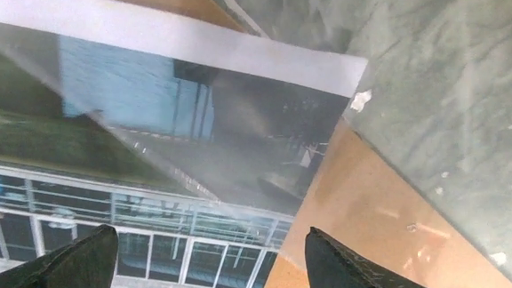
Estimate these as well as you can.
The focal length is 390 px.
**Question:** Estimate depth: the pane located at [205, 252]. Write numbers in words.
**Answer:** nineteen centimetres

